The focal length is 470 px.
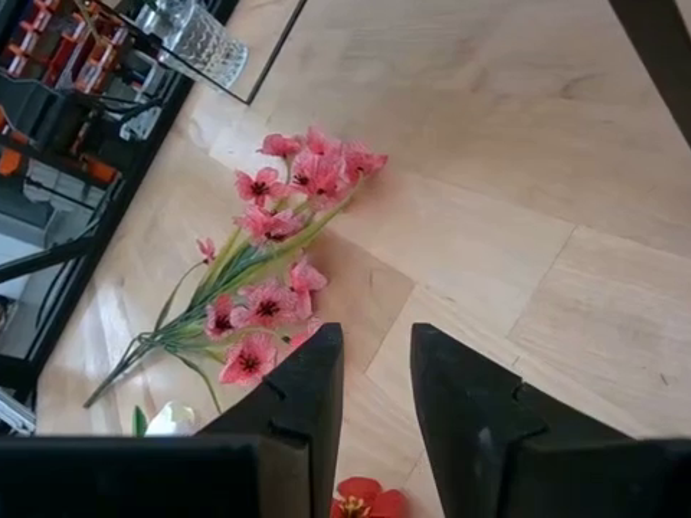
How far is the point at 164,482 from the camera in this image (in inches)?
1.38

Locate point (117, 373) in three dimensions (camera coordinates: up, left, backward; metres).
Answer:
(-0.112, 0.223, -0.444)

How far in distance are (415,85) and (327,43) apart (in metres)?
0.144

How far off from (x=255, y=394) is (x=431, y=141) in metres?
0.205

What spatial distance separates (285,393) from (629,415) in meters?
0.119

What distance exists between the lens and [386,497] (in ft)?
0.602

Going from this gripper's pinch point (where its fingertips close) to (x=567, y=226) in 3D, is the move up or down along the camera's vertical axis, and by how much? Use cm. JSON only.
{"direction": "up", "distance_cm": 3.1}

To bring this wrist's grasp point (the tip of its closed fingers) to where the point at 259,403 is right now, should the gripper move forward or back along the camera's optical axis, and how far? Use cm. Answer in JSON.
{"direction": "back", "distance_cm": 4.3}

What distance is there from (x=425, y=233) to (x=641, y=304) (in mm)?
99

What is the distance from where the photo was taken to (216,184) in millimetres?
448

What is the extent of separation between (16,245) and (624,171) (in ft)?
15.325

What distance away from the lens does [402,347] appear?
0.690 ft

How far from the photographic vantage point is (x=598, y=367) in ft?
0.493

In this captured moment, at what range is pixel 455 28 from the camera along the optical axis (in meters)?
0.269

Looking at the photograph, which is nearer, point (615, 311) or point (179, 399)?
point (615, 311)

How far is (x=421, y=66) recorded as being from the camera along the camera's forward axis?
0.279m

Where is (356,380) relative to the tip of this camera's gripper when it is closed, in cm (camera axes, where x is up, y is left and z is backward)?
(-3.9, 0.2, -11.3)

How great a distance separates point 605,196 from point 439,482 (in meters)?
0.130

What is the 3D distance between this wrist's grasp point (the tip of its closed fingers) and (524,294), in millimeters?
92

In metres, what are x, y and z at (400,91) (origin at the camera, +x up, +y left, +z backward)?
(0.102, -0.033, -0.284)

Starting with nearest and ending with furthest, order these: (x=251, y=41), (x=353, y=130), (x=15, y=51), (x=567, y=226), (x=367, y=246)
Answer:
1. (x=567, y=226)
2. (x=367, y=246)
3. (x=353, y=130)
4. (x=251, y=41)
5. (x=15, y=51)

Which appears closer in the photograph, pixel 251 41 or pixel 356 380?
pixel 356 380

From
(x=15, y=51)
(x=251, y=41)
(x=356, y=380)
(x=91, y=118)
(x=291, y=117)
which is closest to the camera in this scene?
(x=356, y=380)

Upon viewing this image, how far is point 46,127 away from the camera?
22.50 inches

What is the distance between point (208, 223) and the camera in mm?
428

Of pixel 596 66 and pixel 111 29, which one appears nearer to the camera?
pixel 596 66

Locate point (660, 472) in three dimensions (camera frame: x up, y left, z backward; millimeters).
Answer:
(-16, -24, -36)
